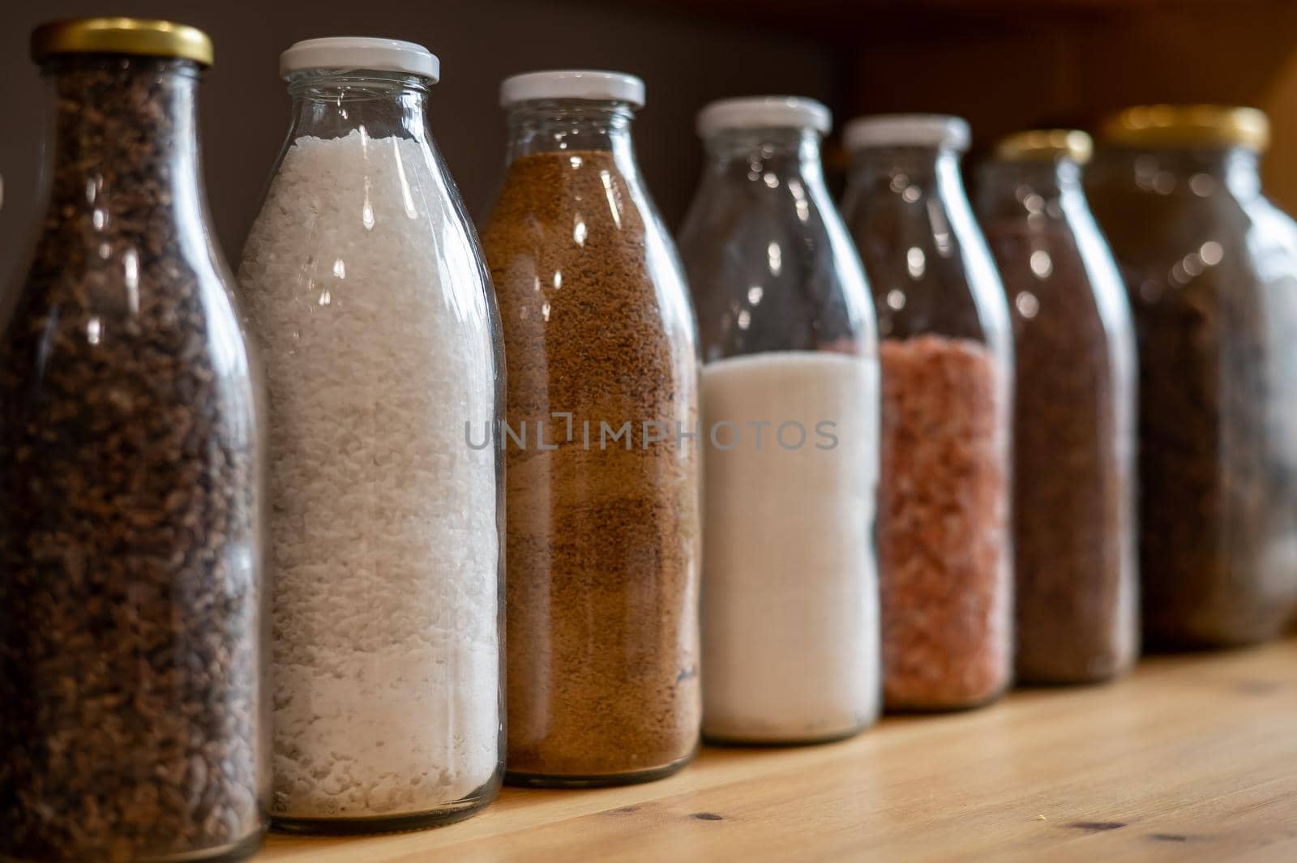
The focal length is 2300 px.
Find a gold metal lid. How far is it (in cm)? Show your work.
Location: (121, 39)
Endpoints: (32, 36), (211, 41)
Apparent size = √((211 - 32)² + (41 - 36)²) = 179 px
Actual size ≈ 5.5 cm
Depth = focal length × actual size / apparent size = 2300 × 5.5 / 179 = 70.7 cm
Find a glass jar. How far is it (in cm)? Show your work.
Location: (375, 452)
Endpoints: (349, 38), (395, 828)
Apparent size = √((395 - 349)² + (828 - 38)²) = 791 px
Actual size ≈ 26.5 cm
Depth = focal length × actual size / apparent size = 2300 × 26.5 / 791 = 77.1 cm
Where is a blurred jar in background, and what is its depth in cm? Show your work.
Location: (937, 416)
Endpoints: (916, 116), (957, 707)
Apparent size = √((957 - 916)² + (707 - 116)²) = 592 px
Actual size ≈ 25.0 cm
Depth = focal length × actual size / apparent size = 2300 × 25.0 / 592 = 97.1 cm
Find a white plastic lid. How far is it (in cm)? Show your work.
Location: (361, 56)
Endpoints: (282, 53), (440, 61)
Apparent size = √((440 - 282)² + (61 - 53)²) = 158 px
Actual size ≈ 5.4 cm
Depth = focal length × actual size / apparent size = 2300 × 5.4 / 158 = 78.6 cm
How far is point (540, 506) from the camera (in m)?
0.823
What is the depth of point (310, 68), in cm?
78.2
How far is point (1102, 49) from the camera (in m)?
1.211
